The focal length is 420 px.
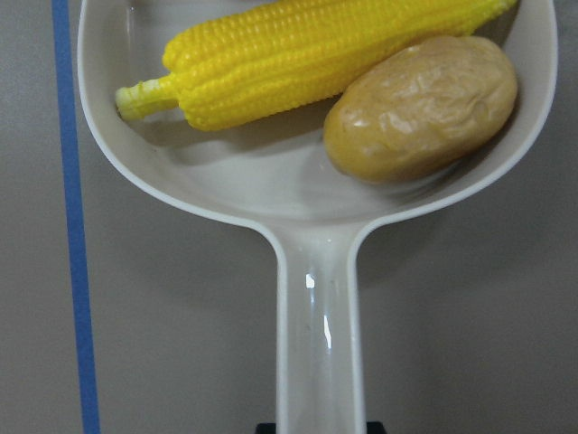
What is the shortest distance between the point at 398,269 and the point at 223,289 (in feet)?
0.328

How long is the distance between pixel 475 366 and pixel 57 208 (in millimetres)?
256

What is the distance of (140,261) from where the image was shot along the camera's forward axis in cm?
24.4

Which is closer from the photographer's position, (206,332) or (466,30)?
(466,30)

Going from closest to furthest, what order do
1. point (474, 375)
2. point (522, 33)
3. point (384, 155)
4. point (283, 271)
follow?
point (283, 271) < point (384, 155) < point (522, 33) < point (474, 375)

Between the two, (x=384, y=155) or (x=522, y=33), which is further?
(x=522, y=33)

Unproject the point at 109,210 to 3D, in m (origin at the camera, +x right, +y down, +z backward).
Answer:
(-0.105, -0.005, -0.246)

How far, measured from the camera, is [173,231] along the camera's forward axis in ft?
0.799

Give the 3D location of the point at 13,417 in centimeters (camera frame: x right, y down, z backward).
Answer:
(-16.2, 11.6, -24.4)

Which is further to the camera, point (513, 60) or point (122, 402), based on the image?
point (122, 402)

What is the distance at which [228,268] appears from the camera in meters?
0.241

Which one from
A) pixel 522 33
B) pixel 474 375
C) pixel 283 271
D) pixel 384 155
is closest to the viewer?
pixel 283 271

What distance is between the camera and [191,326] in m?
0.241

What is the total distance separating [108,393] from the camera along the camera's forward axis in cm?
24.2

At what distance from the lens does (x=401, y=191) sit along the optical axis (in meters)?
0.215

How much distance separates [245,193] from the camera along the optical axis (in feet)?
0.738

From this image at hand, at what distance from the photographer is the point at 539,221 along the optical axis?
9.19 inches

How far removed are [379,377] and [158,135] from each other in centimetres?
18.1

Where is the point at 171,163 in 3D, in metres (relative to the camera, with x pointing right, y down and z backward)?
(-0.063, -0.030, -0.225)

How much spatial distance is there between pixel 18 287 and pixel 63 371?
56 millimetres

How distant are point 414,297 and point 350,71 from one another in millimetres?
126

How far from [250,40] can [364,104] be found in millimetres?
59

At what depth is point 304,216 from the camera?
220 mm
